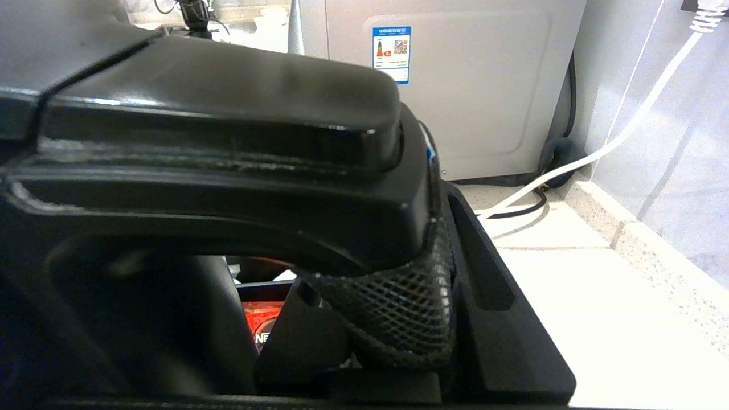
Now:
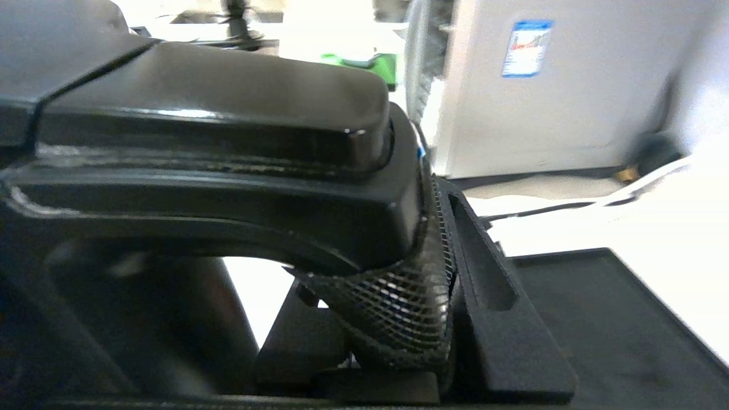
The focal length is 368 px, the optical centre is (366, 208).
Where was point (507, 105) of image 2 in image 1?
hidden
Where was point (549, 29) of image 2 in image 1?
[411, 35]
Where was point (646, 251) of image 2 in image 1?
[532, 267]
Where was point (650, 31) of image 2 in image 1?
[535, 28]
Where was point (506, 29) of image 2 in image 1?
[366, 33]
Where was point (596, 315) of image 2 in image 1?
hidden
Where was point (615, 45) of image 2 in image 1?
[497, 46]
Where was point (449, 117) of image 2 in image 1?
hidden
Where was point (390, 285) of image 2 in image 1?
moved
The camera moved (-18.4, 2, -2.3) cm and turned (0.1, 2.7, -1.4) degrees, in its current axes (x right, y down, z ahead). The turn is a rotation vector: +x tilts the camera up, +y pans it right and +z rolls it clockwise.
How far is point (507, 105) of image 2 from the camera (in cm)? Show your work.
Same point in image 1: hidden, so can't triangulate
Depth ≈ 49.3 cm
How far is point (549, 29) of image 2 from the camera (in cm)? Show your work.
Same point in image 1: (411, 35)
Lens distortion: small
With the camera's turn undone = (411, 35) rotated by (-0.1, -2.7, 1.4) degrees = (398, 38)
Parallax in x = 398 − 549 = -151 px
Pixels from centre = 398 − 366 = 32 px
Depth = (focal length × move right − pixels from centre × move ahead) ÷ parallax = (368 × (-18.4) − 32 × (-2.3)) ÷ (-151) = (-6771.2 − (-73.6)) ÷ (-151) = -6697.6 ÷ (-151) = 44.4 cm
